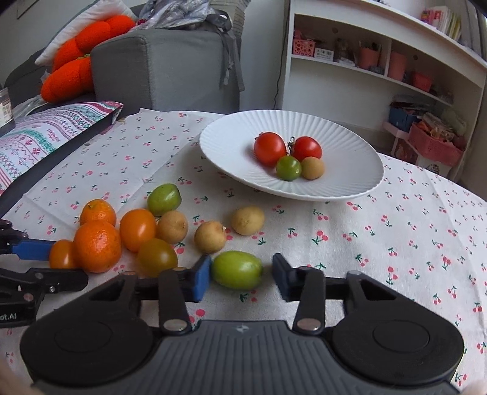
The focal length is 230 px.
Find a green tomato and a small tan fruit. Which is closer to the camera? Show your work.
Green tomato: at (234, 269), depth ≈ 13.4 cm
Small tan fruit: at (171, 231), depth ≈ 17.2 cm
Depths: 13.4 < 17.2
Closer to the camera: green tomato
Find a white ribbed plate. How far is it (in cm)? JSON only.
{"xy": [354, 172], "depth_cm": 22.9}
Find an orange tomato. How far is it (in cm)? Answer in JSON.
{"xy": [137, 224], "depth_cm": 16.6}
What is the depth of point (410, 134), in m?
0.879
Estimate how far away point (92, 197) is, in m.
0.227
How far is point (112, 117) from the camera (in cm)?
40.7
